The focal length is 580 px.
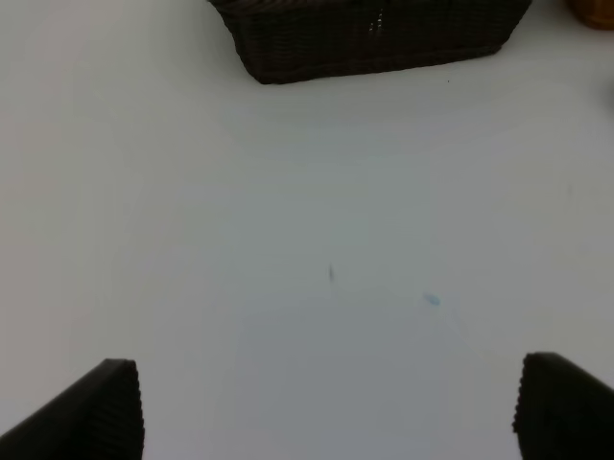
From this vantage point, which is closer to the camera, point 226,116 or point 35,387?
point 35,387

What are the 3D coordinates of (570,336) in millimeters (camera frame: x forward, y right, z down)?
(387, 174, 72)

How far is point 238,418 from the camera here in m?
0.354

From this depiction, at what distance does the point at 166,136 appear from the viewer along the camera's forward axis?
493 millimetres

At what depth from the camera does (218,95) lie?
523 mm

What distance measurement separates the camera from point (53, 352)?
14.93 inches

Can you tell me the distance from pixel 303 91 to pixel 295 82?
0.039ft

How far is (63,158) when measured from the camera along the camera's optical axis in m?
0.479

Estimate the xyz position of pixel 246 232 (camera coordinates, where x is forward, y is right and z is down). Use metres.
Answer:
(0.435, -0.045, 0.004)

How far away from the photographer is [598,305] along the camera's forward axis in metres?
0.401

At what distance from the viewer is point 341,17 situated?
47.1 centimetres

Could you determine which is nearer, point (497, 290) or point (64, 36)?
point (497, 290)

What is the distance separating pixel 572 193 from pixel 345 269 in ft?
0.632

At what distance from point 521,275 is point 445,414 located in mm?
119

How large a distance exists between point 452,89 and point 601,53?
158 mm

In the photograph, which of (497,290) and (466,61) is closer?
(497,290)

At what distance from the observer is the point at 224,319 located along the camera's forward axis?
1.290 ft

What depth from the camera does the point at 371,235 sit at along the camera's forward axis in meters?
0.435

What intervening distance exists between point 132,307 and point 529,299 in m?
0.271

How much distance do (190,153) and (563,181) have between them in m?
0.301

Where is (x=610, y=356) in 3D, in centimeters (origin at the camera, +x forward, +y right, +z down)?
(38.0, 19.6, 8.3)
